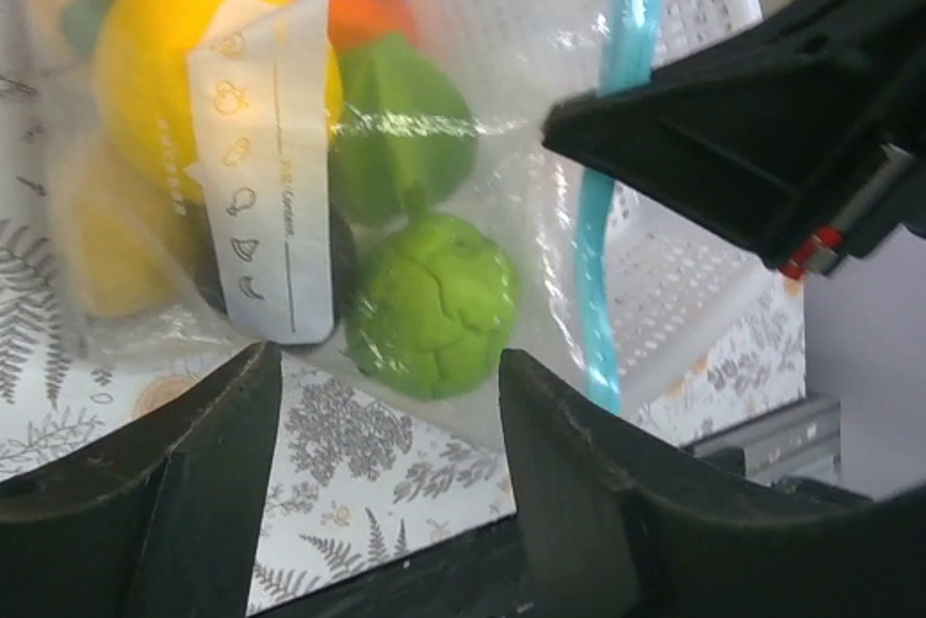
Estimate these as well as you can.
<question>Going by the picture, should the bag located at [298, 86] be shifted right or left to make it less off-centre? Return JSON.</question>
<answer>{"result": "right"}</answer>
<question>For the part of the bag located at [298, 86] to be kept by the crop, which half of the frame should be trimmed off, right or left? Return JSON.</question>
<answer>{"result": "right"}</answer>
